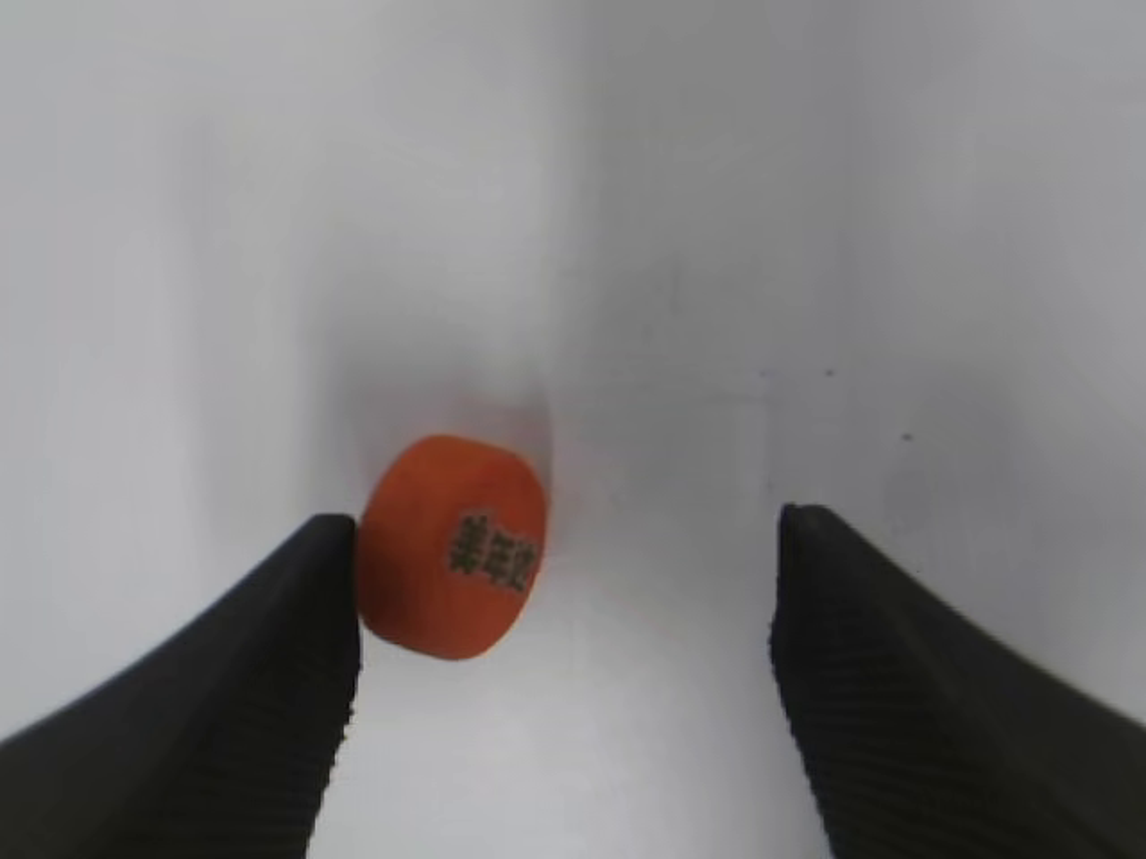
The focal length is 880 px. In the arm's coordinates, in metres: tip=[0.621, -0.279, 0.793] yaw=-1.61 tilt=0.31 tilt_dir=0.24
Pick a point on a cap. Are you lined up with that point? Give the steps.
Cap: at (452, 546)
Where the gripper would land: (575, 550)
Offset right in the image ≈ -0.014 m
Offset up in the image ≈ 0.007 m
Image right, in the arm's axes = (cos(yaw), sin(yaw)) = (cos(-1.61), sin(-1.61)) = (-0.039, -0.999)
Image up, in the arm's axes = (-sin(yaw), cos(yaw)) = (0.999, -0.039)
Move = offset right × image right + offset up × image up = -0.014 × (-0.039, -0.999) + 0.007 × (0.999, -0.039) = (0.008, 0.014) m
Target = tip + move = (0.621, -0.279) + (0.008, 0.014) = (0.629, -0.265) m
Distance to move = √(0.008² + 0.014²) = 0.016 m
Lined up (within 0.02 m)? 0.016 < 0.02, so yes
